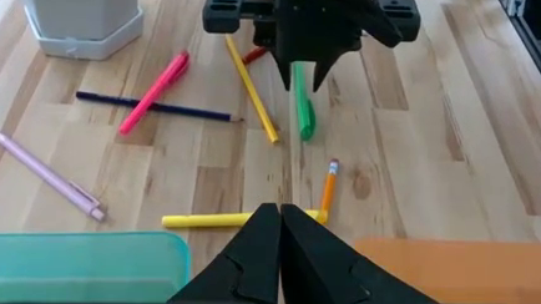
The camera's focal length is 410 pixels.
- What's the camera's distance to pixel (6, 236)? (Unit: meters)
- Approximately 0.261 meters.
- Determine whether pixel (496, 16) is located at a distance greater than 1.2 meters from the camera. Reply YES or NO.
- NO
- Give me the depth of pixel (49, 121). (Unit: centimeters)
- Somewhere near 38.3 centimeters.
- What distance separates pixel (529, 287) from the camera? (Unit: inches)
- About 13.0 inches from the camera.
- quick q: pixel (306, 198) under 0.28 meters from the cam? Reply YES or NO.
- NO
